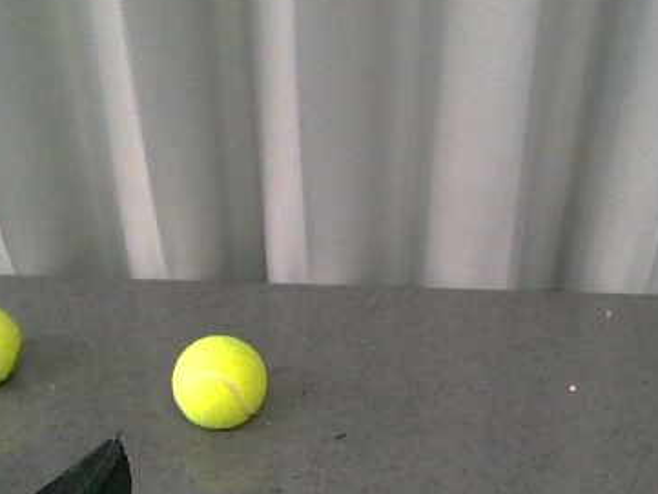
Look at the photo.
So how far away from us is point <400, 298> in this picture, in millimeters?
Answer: 709
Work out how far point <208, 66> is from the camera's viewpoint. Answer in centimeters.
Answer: 67.8
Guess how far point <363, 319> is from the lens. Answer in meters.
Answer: 0.674
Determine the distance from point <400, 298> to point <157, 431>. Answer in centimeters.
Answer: 27.7
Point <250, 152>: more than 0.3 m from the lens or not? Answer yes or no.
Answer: yes
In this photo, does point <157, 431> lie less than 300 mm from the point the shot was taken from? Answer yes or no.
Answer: no
